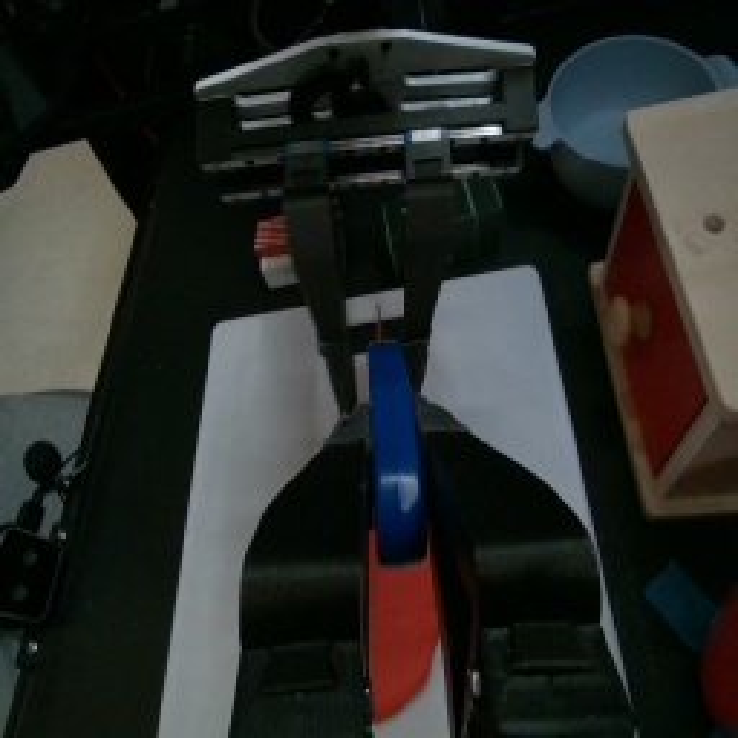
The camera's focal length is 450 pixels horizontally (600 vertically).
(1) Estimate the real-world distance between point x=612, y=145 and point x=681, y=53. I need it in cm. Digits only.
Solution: 6.8
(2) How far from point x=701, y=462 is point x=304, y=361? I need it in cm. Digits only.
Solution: 29.0
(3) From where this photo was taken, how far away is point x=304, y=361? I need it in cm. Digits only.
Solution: 40.2
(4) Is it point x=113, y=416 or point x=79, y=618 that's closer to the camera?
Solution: point x=79, y=618
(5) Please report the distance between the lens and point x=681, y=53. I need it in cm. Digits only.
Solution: 37.0
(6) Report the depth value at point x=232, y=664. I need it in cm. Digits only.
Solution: 30.3
